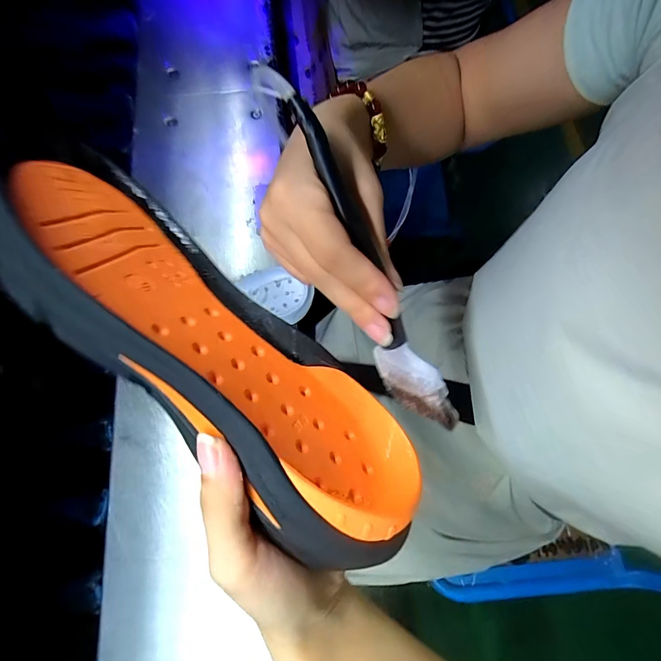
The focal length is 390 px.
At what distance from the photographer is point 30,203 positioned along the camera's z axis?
0.19m

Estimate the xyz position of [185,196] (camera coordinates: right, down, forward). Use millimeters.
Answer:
(-214, -198, 572)

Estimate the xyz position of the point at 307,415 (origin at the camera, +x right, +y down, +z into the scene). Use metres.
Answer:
(-0.013, 0.048, 0.215)

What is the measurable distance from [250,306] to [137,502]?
0.34 meters

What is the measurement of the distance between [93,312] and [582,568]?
619 millimetres

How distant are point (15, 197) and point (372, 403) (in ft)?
0.70

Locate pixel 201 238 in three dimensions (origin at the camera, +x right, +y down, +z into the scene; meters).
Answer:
(-0.184, -0.132, 0.553)

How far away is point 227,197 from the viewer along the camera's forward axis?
1.905ft

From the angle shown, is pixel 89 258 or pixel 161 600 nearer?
pixel 89 258

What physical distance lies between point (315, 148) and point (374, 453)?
6.38 inches

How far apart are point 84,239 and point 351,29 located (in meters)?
0.65

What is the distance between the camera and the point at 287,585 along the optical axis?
0.16 metres

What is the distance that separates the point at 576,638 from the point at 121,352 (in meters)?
1.60

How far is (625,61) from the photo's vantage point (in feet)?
0.66

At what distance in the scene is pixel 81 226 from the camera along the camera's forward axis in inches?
8.33

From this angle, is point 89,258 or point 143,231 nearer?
point 89,258

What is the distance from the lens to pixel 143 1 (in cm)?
69.9

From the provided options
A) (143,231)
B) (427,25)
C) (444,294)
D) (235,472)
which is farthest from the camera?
(427,25)

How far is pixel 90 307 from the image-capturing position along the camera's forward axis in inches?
6.46

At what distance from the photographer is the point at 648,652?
1.09 metres

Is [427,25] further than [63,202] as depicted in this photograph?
Yes

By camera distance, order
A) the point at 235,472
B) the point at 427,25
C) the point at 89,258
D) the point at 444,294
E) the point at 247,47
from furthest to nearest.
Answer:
the point at 247,47 > the point at 427,25 > the point at 444,294 > the point at 89,258 > the point at 235,472

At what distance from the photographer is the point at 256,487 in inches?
6.33
